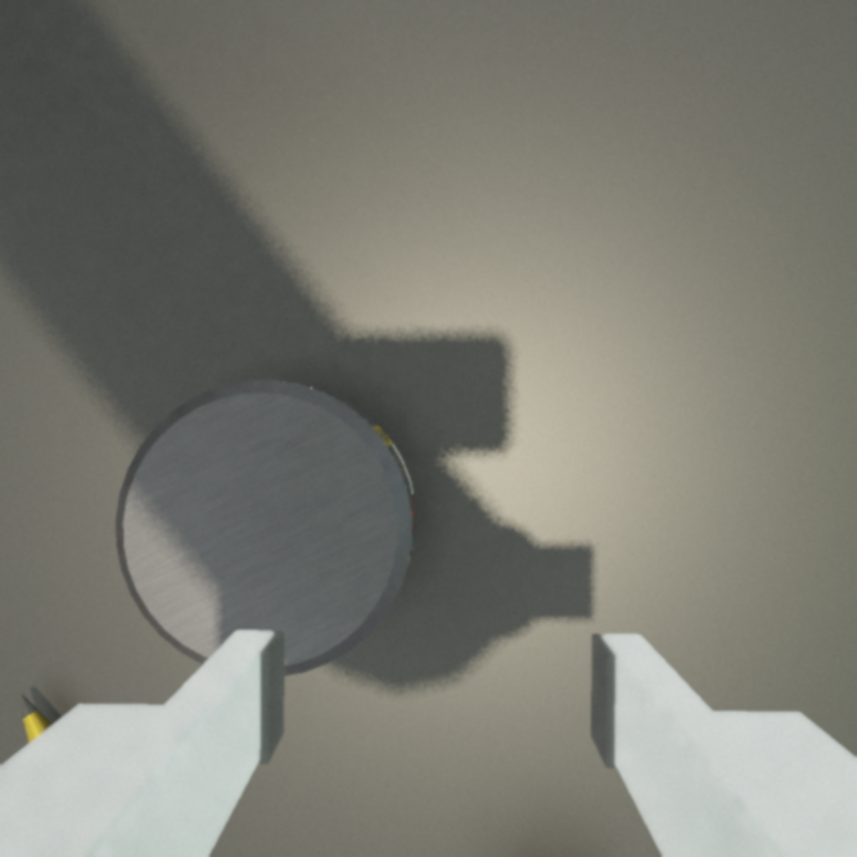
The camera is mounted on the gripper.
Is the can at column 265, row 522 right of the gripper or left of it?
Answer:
Left
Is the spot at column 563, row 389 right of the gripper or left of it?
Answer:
Right
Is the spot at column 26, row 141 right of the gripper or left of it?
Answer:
Left
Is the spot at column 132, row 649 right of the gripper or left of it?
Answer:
Left
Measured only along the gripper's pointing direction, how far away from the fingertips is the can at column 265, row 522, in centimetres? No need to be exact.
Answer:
~6 centimetres
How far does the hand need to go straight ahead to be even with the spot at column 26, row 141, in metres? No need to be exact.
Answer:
~0.09 metres
